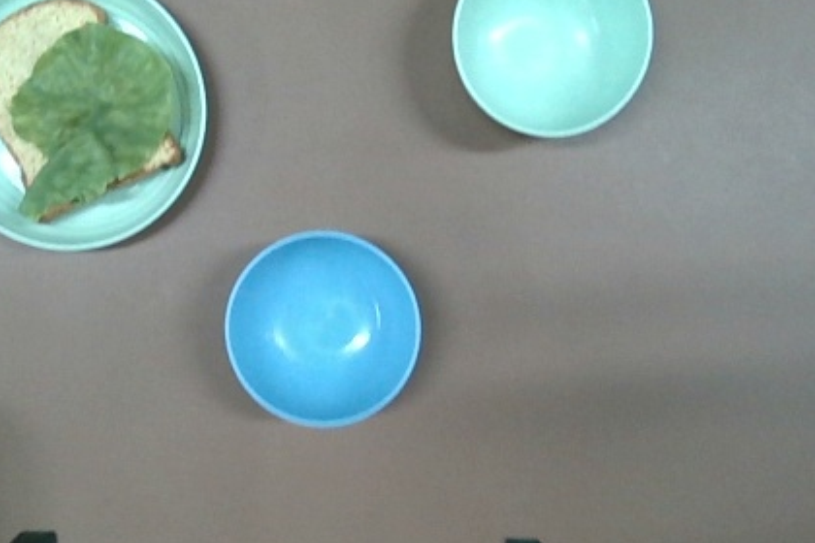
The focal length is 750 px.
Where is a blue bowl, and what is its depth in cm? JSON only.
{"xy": [325, 315], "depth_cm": 56.7}
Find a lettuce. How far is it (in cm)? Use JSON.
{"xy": [96, 103], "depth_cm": 52.9}
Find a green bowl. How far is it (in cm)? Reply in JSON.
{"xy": [552, 30], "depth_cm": 54.6}
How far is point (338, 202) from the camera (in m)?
0.567
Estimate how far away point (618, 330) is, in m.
0.574
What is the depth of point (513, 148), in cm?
56.3
